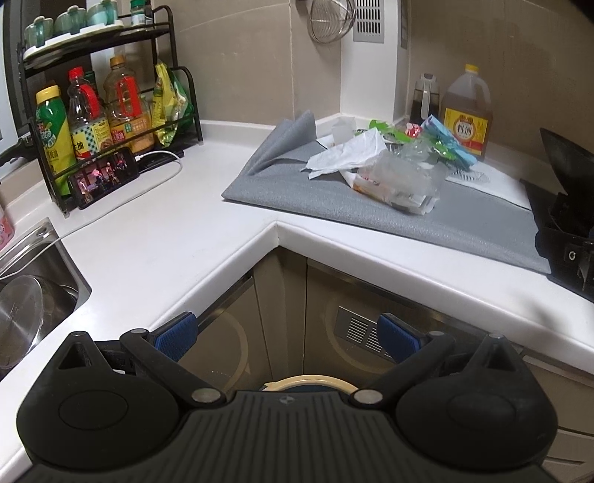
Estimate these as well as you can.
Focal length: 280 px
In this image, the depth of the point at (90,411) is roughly 0.044 metres.
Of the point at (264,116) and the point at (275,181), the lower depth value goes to the point at (275,181).
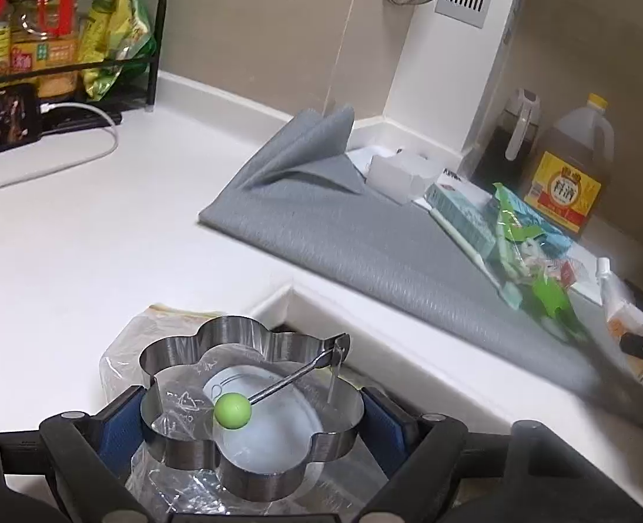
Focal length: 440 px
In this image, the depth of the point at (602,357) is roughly 0.394 metres.
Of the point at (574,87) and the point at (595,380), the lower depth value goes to the point at (595,380).
